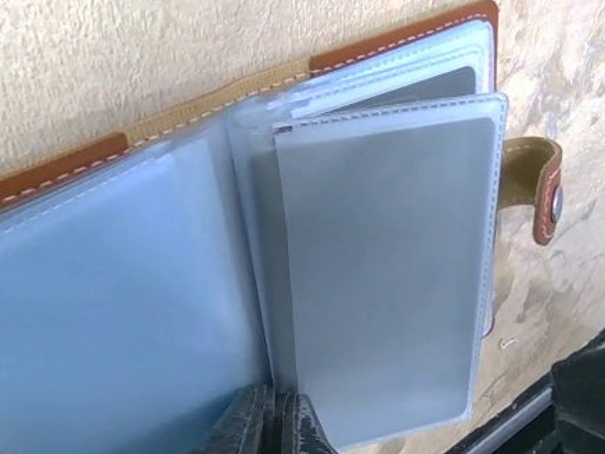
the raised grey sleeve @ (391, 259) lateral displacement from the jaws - right 2.7 centimetres
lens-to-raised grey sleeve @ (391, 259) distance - 13.6 centimetres
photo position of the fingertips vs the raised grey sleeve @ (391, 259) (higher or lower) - lower
